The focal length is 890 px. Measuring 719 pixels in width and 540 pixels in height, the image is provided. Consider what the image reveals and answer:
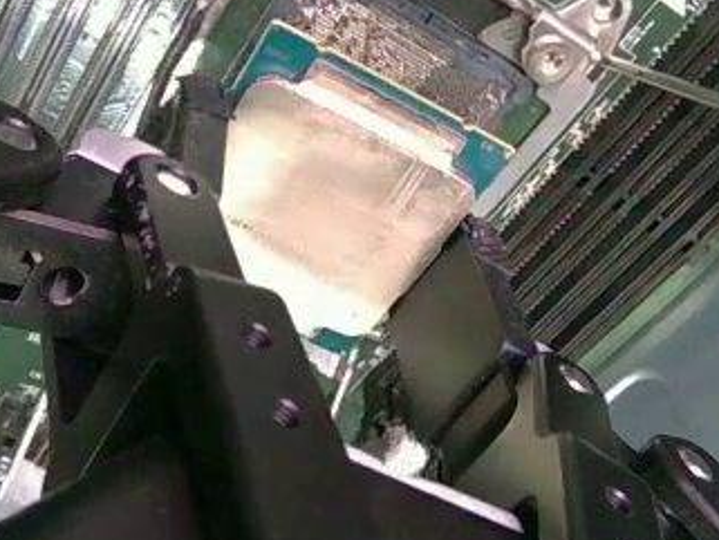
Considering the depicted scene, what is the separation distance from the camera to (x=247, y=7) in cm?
16.3

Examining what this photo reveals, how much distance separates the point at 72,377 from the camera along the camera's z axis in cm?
10.3

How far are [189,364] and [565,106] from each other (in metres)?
0.121

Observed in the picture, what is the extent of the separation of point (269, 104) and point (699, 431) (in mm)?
120

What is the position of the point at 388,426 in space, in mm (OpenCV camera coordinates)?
(7, 37, 215)

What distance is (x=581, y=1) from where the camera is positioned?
0.167 m

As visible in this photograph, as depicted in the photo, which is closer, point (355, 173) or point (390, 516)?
point (390, 516)

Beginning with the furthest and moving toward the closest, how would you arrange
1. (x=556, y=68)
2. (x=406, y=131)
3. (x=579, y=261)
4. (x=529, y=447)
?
1. (x=579, y=261)
2. (x=556, y=68)
3. (x=406, y=131)
4. (x=529, y=447)

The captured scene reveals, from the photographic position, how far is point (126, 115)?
17.4 cm

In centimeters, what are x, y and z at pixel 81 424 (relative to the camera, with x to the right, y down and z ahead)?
(-3.1, 1.7, 9.7)

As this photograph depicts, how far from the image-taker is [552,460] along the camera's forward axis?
3.97 inches

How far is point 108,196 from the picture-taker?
110 millimetres

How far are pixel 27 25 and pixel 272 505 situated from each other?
0.414 ft

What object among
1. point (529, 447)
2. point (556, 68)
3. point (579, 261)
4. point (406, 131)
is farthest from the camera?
point (579, 261)

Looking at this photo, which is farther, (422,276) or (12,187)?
(422,276)

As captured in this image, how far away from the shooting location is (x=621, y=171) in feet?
0.626

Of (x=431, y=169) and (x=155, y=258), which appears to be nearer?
(x=155, y=258)

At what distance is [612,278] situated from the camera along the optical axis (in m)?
0.207

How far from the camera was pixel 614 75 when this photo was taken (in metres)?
0.176

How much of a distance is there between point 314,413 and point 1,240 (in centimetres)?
4.1

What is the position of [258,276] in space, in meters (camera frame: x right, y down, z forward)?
(-0.018, 0.001, 0.153)

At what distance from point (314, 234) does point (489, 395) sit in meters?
0.041

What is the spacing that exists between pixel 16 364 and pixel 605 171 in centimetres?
14.5
